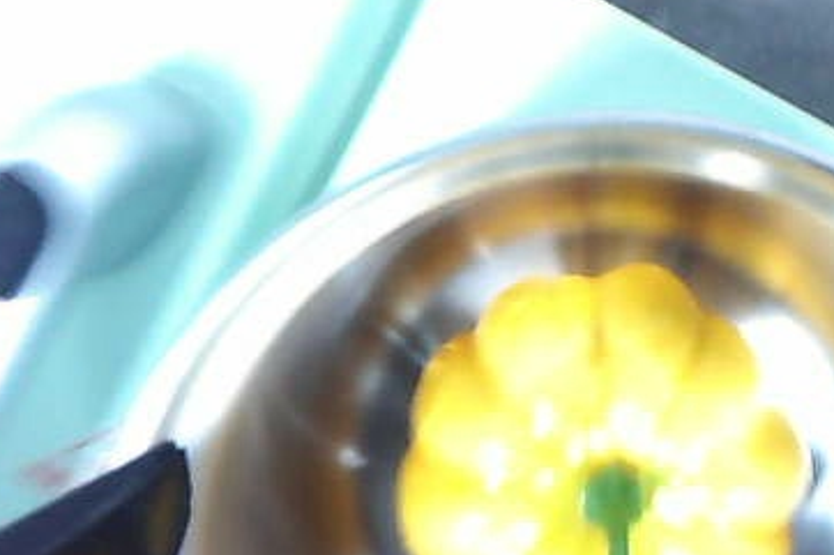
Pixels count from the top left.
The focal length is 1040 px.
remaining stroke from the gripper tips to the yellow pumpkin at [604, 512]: 52 millimeters
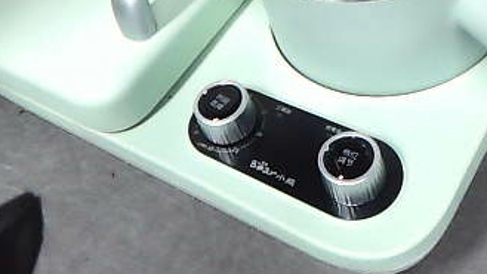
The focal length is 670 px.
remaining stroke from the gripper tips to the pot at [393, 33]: 219 millimeters
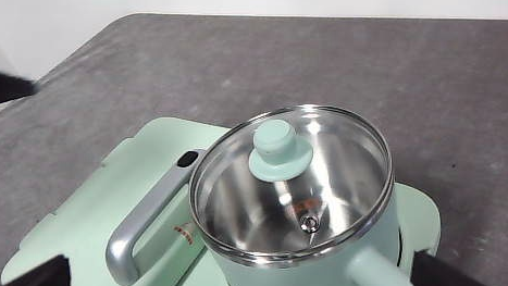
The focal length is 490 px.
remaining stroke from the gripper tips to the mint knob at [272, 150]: 218 millimeters
